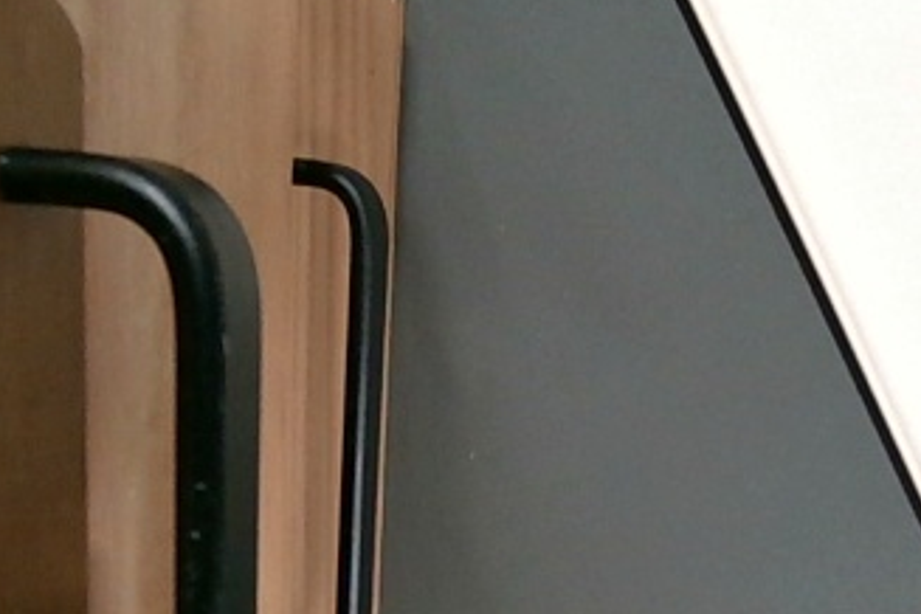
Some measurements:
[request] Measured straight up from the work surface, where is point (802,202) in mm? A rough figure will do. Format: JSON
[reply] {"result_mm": 0}
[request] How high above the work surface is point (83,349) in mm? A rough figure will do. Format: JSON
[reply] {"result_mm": 243}
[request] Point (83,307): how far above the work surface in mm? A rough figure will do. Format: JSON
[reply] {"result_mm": 242}
